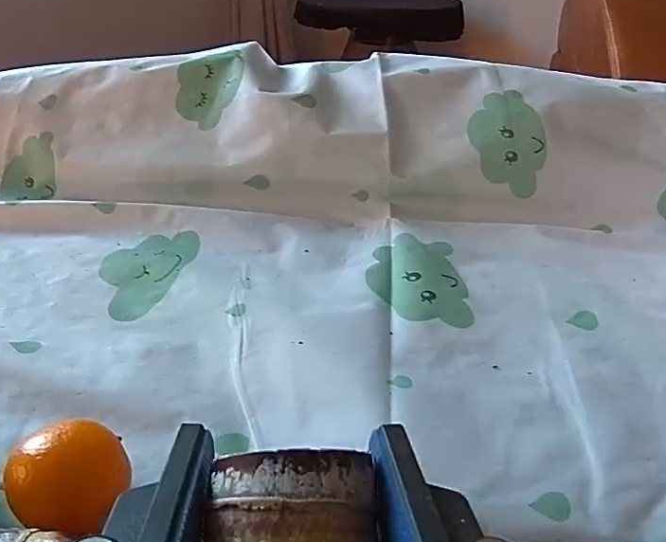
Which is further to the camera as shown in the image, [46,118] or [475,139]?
[46,118]

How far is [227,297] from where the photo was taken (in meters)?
0.243

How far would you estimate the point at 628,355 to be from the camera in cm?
21.4

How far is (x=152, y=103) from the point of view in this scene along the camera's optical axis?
328 millimetres

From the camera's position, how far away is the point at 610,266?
264 mm

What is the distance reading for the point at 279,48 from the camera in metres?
2.226

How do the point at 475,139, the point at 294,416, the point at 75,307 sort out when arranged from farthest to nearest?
the point at 475,139 > the point at 75,307 > the point at 294,416

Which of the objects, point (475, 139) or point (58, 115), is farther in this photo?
point (58, 115)

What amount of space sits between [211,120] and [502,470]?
9.60 inches

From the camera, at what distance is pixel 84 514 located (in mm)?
137

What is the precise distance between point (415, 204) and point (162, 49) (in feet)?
6.049

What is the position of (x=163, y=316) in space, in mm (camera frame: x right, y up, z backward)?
(-70, -19, -233)

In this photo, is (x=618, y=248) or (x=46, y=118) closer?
(x=618, y=248)

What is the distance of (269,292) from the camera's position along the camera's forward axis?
0.806ft

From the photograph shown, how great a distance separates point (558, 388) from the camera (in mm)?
200

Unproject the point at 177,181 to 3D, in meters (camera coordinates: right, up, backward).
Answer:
(-0.085, 0.050, -0.309)

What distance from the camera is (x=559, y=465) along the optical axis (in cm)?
17.1

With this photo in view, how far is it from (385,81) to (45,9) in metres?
1.458

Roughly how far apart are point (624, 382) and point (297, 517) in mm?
164

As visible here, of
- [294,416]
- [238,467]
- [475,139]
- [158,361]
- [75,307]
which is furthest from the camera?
[475,139]

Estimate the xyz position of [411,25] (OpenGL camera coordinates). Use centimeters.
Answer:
(26.8, 80.5, -178.1)

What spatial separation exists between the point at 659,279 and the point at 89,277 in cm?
27.8

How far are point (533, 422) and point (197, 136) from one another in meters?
0.234
